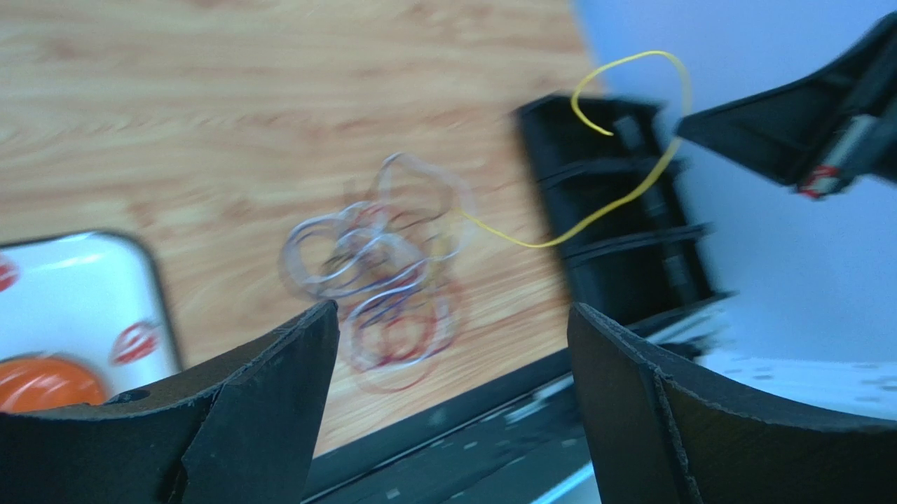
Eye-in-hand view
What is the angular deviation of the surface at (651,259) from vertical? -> 9 deg
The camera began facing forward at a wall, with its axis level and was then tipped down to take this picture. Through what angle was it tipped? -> 58 deg
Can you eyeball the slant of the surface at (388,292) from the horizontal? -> 0 deg
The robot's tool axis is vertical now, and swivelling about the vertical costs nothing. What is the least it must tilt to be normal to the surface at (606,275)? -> 2 deg
